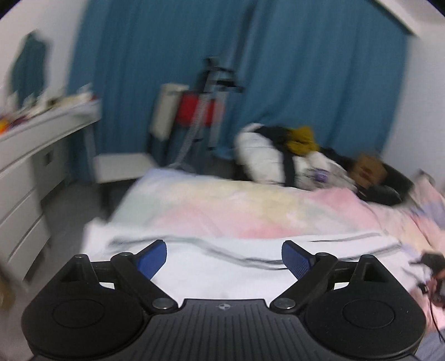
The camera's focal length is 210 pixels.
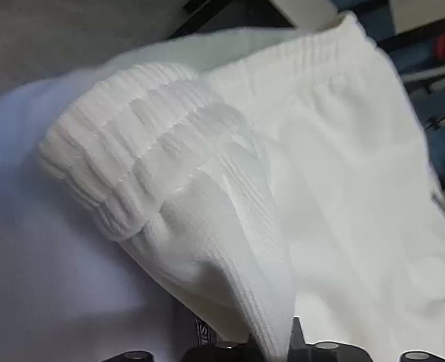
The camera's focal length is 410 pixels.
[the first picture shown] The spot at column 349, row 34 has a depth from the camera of 1.26 m.
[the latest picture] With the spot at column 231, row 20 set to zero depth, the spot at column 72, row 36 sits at -0.53 m.
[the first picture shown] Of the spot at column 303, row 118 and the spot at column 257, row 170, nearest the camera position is the spot at column 257, row 170.
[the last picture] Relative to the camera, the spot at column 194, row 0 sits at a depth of 1.53 m.
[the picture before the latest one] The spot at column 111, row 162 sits 1.32 m from the camera.
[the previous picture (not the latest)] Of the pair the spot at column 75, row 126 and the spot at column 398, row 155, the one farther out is the spot at column 398, row 155.
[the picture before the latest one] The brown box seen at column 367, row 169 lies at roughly 1.62 m from the camera.
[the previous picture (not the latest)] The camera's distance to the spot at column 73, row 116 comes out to 1.11 m.
